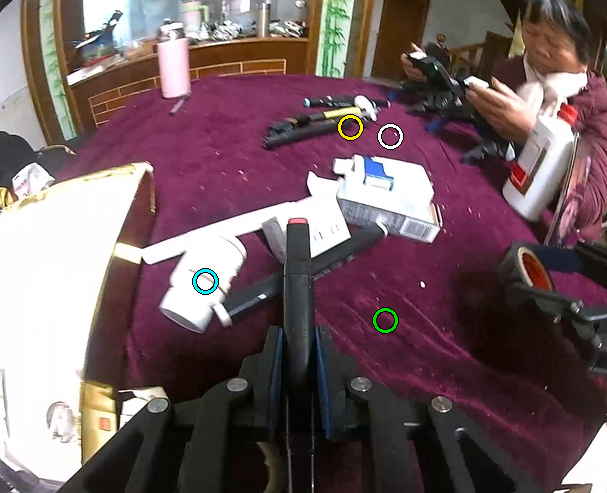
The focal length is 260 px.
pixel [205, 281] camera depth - 140 millimetres.
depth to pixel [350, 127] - 366 millimetres.
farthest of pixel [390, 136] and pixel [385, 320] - Pixel [390, 136].
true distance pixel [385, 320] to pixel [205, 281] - 117 millimetres.
